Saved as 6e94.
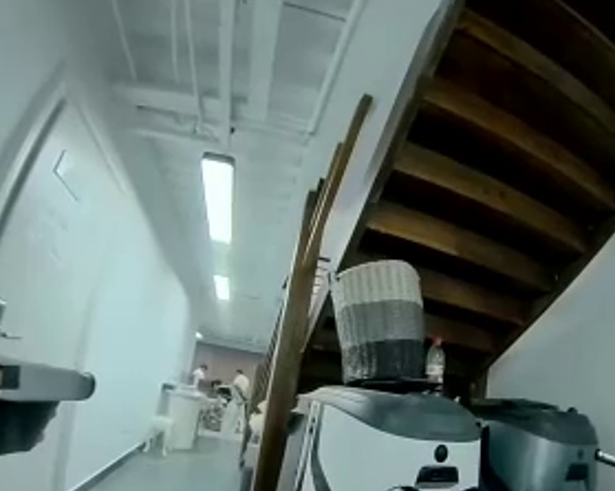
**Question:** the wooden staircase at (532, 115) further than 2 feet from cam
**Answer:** Yes.

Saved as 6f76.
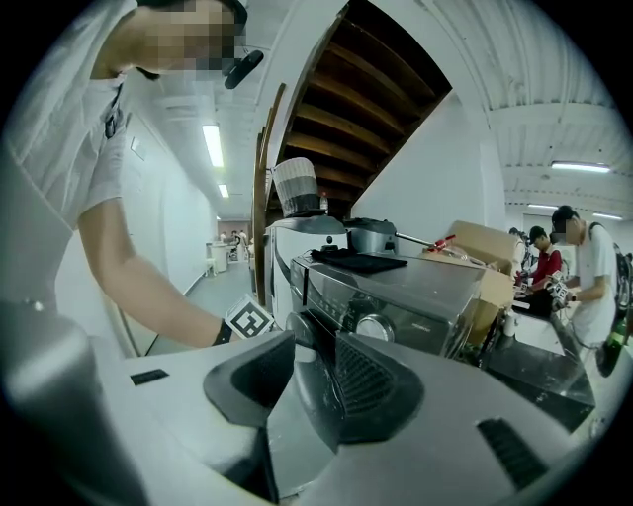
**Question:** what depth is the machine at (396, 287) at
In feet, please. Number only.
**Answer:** 0.9

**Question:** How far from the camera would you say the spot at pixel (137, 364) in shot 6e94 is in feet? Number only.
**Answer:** 8.8

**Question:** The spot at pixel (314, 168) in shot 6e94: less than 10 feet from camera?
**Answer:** Yes.

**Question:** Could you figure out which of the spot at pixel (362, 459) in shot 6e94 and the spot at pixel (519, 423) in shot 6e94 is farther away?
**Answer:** spot at pixel (519, 423) in shot 6e94

